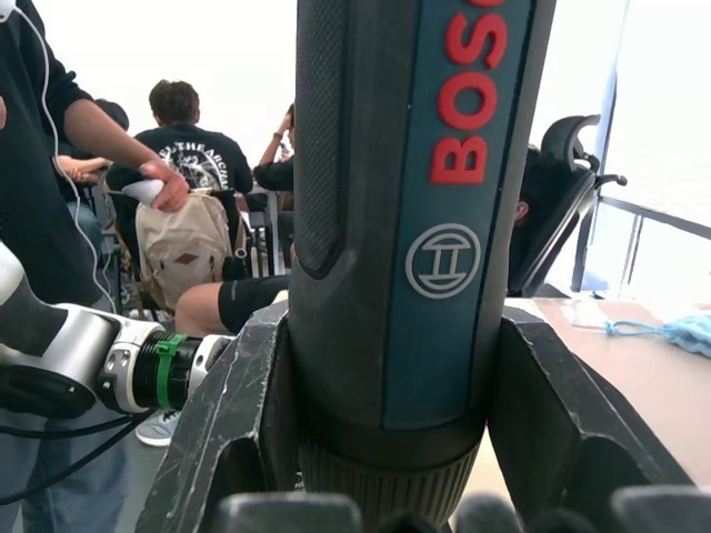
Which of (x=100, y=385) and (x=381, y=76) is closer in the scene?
(x=381, y=76)

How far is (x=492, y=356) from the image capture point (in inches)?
3.04

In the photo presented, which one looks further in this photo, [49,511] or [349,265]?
[49,511]

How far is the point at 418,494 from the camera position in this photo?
0.255ft

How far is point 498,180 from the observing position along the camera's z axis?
6.2cm

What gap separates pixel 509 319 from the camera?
7.7cm

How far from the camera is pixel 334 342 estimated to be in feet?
0.222

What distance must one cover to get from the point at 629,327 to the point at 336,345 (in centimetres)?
65.7

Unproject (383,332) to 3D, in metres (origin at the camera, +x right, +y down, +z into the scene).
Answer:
(0.003, 0.010, 0.065)

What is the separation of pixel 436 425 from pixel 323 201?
4.1cm

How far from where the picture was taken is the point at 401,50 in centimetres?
5.4

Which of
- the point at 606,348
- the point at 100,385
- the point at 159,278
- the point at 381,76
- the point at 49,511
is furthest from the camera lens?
the point at 159,278

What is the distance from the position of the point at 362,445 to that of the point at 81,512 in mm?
972

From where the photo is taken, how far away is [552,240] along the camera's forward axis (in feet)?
3.338

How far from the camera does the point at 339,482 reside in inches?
3.18

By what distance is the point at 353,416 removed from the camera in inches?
2.83

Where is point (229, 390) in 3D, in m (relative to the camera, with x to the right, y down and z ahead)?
(-0.019, 0.018, 0.063)

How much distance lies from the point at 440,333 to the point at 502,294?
0.014m

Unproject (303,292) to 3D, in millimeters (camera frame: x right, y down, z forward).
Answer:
(-9, 5, 70)

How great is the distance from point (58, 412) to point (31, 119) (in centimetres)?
55.4

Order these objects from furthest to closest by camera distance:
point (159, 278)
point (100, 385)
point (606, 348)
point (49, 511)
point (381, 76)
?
point (159, 278) → point (49, 511) → point (606, 348) → point (100, 385) → point (381, 76)

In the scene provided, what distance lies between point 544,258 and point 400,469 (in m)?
1.053
